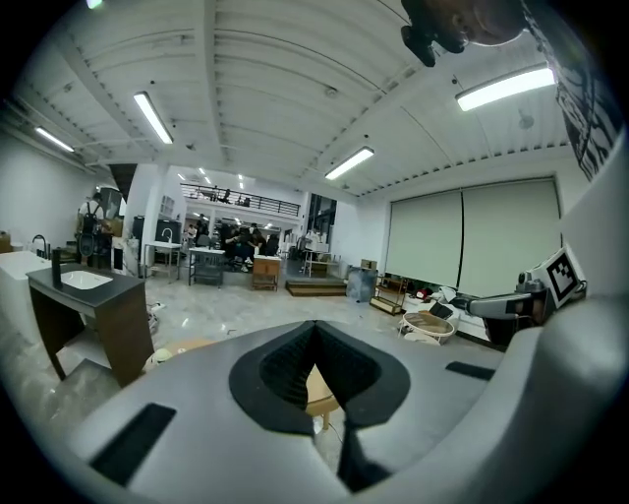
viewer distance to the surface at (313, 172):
11 feet
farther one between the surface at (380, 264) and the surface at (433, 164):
The surface at (380, 264)
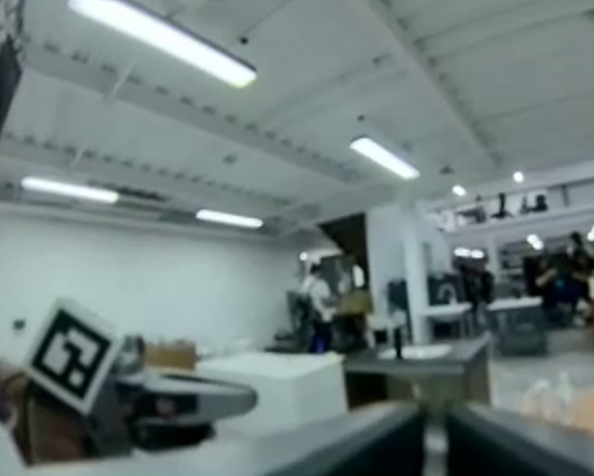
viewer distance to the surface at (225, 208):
17 feet
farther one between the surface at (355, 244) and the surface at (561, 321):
The surface at (355, 244)
